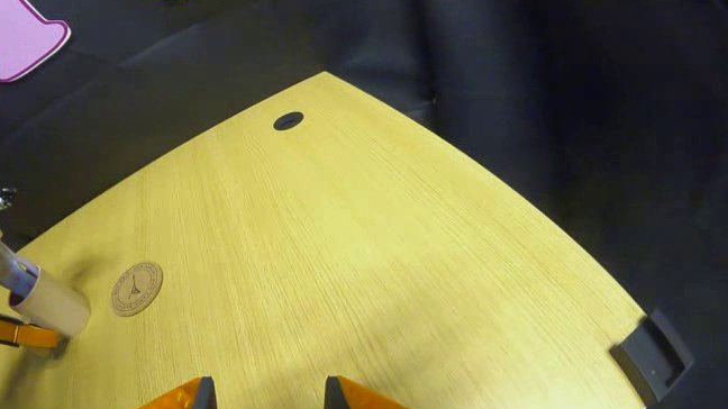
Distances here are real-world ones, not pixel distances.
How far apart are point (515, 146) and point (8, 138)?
0.91 m

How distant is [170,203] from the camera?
0.50 meters

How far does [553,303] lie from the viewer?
0.25 m

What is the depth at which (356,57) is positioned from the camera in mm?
672

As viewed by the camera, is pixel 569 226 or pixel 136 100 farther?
pixel 569 226

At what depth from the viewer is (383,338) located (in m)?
0.27

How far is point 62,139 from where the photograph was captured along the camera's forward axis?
1.514 ft

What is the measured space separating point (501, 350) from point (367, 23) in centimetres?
63.8

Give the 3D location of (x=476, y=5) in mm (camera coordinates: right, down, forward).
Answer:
(209, -358, 484)

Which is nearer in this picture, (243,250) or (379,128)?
(243,250)

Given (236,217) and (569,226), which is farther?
(569,226)

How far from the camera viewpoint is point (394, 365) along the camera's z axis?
0.25 metres

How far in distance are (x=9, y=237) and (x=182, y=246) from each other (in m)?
0.52

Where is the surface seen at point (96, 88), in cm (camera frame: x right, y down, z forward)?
(-42.2, -23.4, 44.7)

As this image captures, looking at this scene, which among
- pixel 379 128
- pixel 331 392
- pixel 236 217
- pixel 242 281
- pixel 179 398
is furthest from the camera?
pixel 379 128

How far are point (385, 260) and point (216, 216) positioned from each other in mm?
247

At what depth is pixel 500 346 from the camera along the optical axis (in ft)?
0.77

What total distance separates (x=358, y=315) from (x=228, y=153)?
39.7 centimetres

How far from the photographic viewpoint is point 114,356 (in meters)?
0.30

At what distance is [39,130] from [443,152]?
2.085 feet

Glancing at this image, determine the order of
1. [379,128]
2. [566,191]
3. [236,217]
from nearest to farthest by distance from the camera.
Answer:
[236,217], [379,128], [566,191]

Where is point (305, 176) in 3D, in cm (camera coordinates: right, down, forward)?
(-7.3, -4.0, 44.9)

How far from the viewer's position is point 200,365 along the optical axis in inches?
11.03
